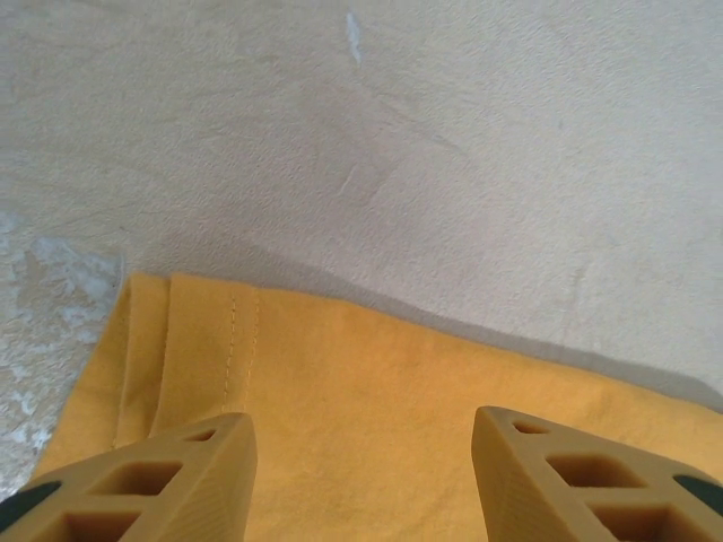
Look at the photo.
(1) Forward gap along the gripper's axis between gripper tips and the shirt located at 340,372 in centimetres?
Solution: 3.5 cm
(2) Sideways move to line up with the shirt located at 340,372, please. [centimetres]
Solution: left: 0.6 cm
